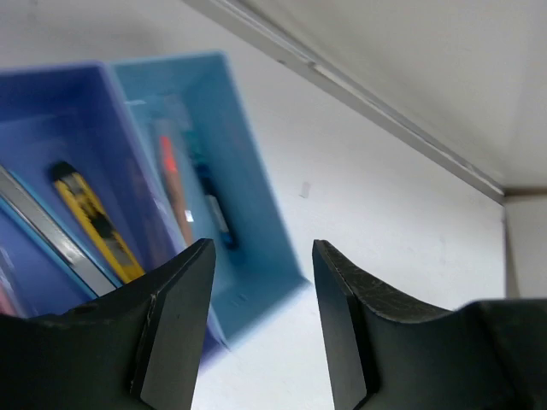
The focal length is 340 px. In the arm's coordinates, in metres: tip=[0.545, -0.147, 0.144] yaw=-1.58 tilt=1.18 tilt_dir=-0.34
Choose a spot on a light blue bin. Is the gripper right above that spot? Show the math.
Light blue bin: at (257, 273)
Spot straight below the gripper: (162, 254)
Gap right in the image ≈ 0.068 m
Gap up in the image ≈ -0.013 m
Image right, in the arm's axes = (cos(yaw), sin(yaw)) = (cos(-1.58), sin(-1.58)) = (-0.009, -1.000)
Image up, in the arm's axes = (-sin(yaw), cos(yaw)) = (1.000, -0.009)
Move = gap right · image right + gap up · image up = 0.068 · (-0.009, -1.000) + (-0.013) · (1.000, -0.009) = (-0.014, -0.068) m
Target = tip + move = (0.545, -0.147) + (-0.014, -0.068) = (0.531, -0.215) m
Length of the move = √((-0.014)² + (-0.068)²) = 0.069 m
Lined up (within 0.02 m)? 0.069 ≥ 0.02, so no
